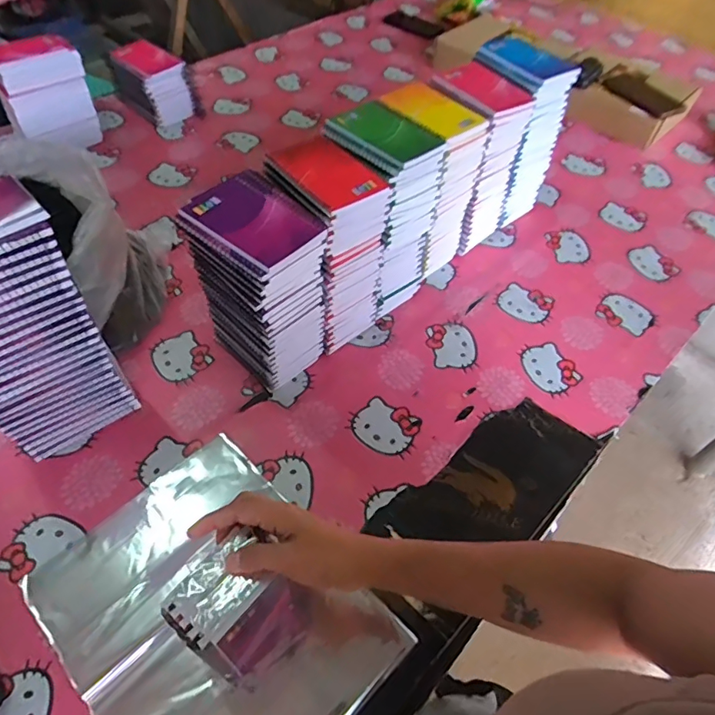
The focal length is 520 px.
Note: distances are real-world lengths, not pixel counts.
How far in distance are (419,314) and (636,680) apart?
22.94 inches

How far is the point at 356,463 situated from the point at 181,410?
0.24m

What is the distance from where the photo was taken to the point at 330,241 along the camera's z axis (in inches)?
22.62

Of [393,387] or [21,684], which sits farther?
[393,387]

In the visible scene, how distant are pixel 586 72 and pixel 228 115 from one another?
2.557ft

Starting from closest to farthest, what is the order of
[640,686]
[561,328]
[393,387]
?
[640,686], [393,387], [561,328]

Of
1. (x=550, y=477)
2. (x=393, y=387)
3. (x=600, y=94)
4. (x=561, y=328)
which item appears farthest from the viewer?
(x=600, y=94)

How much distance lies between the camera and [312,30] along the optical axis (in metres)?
1.45

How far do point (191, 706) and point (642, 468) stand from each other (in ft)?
5.47

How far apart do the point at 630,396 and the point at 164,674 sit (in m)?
0.66

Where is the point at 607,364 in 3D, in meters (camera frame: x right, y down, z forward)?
(0.362, 0.011, 0.749)

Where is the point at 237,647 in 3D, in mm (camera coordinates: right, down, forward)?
(-117, 281, 502)

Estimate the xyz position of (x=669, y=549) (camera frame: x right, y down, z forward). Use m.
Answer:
(0.920, 0.566, 1.528)

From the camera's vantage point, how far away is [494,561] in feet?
1.41

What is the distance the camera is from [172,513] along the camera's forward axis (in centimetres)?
58.5

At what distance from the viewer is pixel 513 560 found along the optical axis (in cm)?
42.8

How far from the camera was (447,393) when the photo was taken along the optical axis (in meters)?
0.71

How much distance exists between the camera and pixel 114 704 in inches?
18.74

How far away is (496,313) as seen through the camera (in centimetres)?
80.8

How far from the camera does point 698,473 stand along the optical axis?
5.698ft

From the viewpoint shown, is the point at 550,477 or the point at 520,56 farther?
the point at 520,56

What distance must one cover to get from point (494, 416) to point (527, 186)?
440 mm

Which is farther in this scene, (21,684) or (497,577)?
(21,684)
